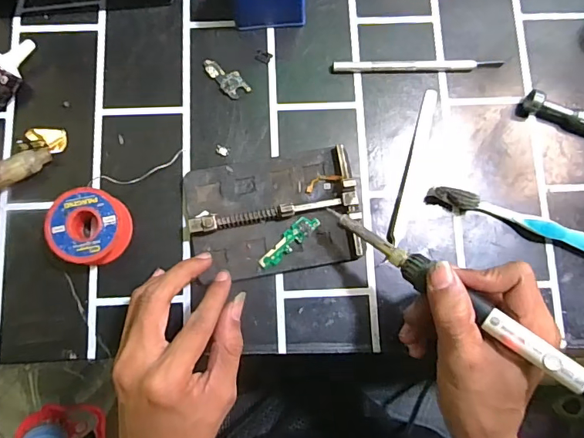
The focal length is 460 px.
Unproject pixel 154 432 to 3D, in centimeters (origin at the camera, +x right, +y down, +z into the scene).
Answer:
(-8.1, 12.6, 26.6)

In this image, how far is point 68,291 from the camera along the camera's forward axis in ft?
1.092

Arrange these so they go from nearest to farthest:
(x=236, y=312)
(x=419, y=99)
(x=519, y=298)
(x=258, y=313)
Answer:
1. (x=519, y=298)
2. (x=236, y=312)
3. (x=258, y=313)
4. (x=419, y=99)

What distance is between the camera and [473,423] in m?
0.276

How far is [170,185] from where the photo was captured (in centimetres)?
35.3

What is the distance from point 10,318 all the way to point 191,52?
0.822 ft

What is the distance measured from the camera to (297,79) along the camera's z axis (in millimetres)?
377

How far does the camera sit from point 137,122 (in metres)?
0.363

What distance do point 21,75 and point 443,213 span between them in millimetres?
354

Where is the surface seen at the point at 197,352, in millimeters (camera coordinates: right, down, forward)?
(-58, 82, 278)

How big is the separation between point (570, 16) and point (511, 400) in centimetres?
32.6

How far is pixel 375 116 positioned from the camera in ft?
1.226

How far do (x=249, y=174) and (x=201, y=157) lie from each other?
4.2 centimetres

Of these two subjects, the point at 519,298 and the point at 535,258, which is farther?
the point at 535,258

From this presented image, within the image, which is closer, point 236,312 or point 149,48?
point 236,312

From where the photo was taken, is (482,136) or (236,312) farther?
(482,136)

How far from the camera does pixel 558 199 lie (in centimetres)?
37.0

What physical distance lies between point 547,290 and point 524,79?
0.174m

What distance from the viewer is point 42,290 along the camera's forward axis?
0.334 m

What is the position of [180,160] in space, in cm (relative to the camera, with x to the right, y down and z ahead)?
(-8.9, -4.6, 35.8)

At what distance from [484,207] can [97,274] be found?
0.995 ft

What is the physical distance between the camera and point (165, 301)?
282 mm

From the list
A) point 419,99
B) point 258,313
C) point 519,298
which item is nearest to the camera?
point 519,298
